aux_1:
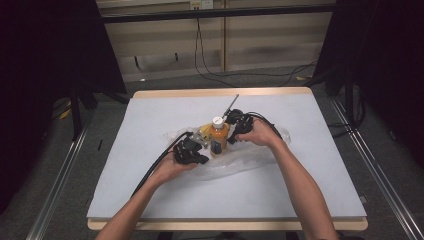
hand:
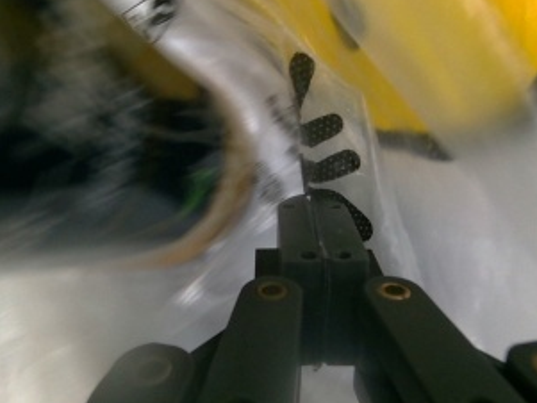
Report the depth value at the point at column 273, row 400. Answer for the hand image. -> Roughly 4.8 cm from the viewpoint.
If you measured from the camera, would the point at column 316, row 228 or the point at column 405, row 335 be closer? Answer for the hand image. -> Going with the point at column 405, row 335.
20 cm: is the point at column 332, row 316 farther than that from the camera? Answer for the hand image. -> no
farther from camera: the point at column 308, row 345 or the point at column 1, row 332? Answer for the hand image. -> I think the point at column 1, row 332.
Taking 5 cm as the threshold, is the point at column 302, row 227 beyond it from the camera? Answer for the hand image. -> yes
